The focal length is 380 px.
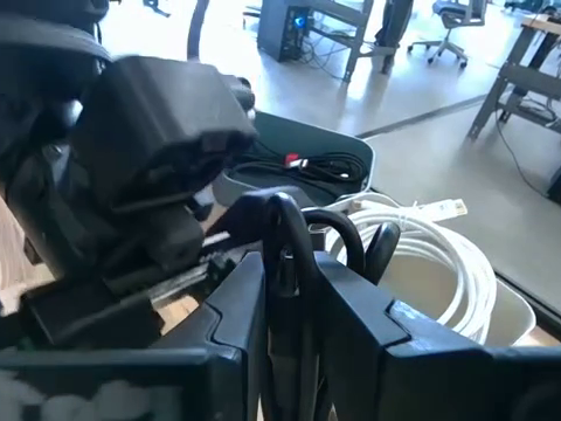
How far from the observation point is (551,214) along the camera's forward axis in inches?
93.63

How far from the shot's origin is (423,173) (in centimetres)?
250.4

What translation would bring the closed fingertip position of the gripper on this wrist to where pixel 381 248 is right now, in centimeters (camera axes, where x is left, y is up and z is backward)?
(-2.6, 0.6, -0.5)

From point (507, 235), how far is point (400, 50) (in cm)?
296.2

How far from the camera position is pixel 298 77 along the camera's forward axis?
135.90 inches

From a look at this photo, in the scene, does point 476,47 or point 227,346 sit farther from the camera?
point 476,47

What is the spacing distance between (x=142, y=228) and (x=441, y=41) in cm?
487.3

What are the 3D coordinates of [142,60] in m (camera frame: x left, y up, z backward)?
(0.045, 0.049, -0.121)

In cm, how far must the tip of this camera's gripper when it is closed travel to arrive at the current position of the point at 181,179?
6.2

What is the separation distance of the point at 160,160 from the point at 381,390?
9.5 centimetres

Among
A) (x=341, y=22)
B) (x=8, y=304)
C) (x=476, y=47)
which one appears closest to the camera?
(x=8, y=304)

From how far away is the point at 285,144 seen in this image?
21.98 inches

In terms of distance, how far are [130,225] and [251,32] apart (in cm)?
461.1

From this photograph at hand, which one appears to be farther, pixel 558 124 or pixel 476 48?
pixel 476 48

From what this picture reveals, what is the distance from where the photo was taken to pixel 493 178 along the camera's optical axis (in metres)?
2.609

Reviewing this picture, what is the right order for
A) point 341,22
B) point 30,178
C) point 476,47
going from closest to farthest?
point 30,178, point 341,22, point 476,47

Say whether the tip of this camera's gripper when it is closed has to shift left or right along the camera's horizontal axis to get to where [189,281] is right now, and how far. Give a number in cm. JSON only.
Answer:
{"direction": "left", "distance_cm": 4.2}

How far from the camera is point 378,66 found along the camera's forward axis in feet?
12.931

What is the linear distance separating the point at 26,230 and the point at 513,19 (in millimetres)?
5613

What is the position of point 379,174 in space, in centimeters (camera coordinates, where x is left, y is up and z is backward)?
(-61.0, 22.2, -240.0)

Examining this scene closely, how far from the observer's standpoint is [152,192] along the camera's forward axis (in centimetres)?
14.2

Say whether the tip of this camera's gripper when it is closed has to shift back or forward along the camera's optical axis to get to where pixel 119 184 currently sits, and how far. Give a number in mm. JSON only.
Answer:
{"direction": "forward", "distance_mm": 20}

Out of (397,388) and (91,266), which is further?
(91,266)

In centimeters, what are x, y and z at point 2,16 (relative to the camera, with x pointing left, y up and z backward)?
(9.6, 6.7, -12.4)

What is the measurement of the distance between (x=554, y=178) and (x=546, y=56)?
91.6cm

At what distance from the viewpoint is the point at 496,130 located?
3.219 m

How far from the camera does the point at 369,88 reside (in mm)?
3515
